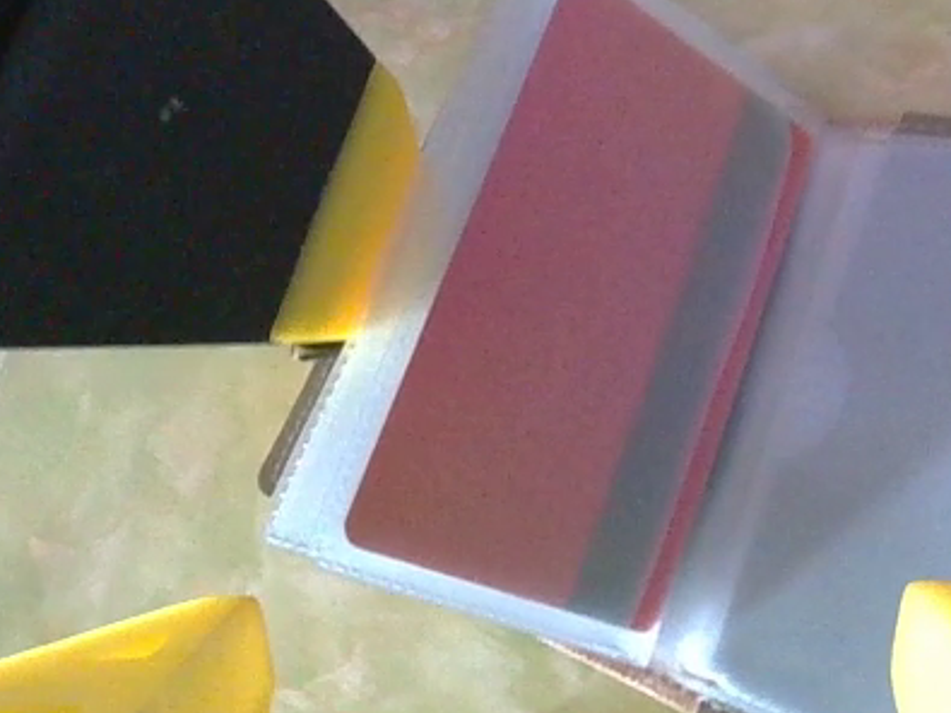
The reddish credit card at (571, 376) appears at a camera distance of 13.0cm.
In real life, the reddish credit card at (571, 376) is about 8.3cm long.
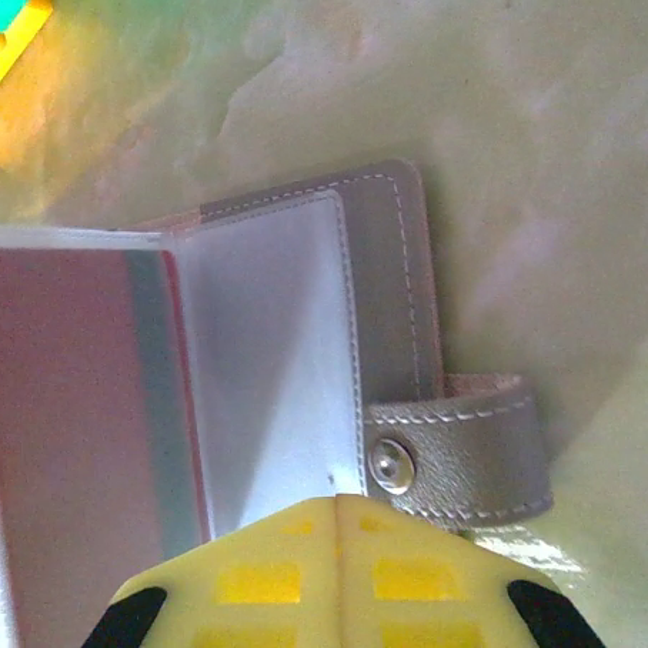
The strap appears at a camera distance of 9.0cm.
